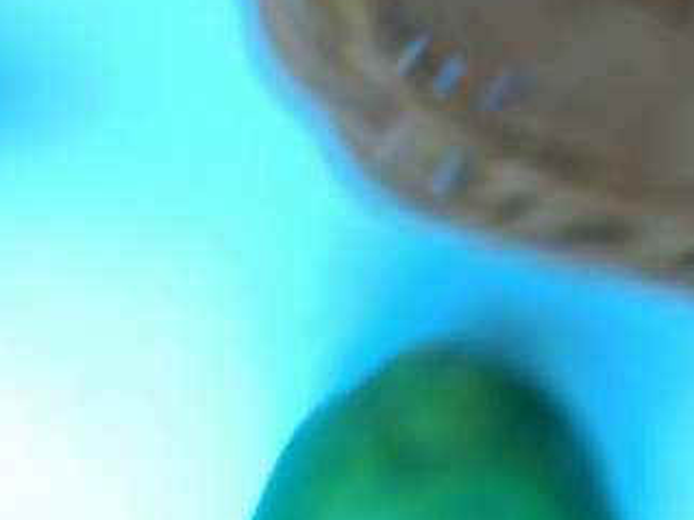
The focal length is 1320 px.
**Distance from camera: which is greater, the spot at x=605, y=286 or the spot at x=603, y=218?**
spot at x=605, y=286

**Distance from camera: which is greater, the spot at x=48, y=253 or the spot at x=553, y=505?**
spot at x=48, y=253

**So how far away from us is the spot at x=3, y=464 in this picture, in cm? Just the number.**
24.6

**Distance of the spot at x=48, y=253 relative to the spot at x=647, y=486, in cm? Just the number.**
11.6

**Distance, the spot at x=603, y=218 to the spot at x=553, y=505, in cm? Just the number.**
4.8

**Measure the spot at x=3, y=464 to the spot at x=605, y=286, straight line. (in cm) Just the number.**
11.3

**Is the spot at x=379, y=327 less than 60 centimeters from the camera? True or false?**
true

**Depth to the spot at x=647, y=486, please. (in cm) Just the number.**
24.3

